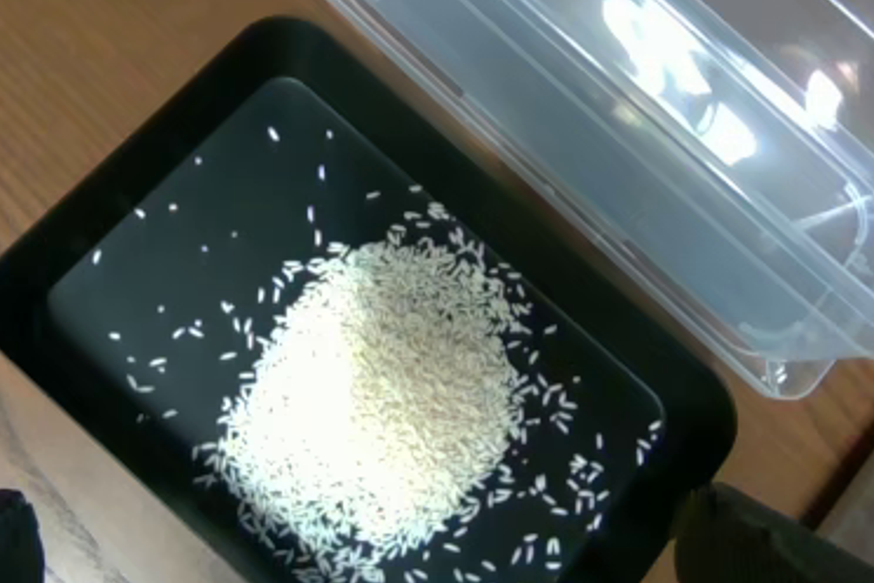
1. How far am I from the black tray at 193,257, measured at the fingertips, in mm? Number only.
258
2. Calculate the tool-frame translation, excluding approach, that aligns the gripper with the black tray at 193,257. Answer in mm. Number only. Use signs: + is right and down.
(-71, 78)
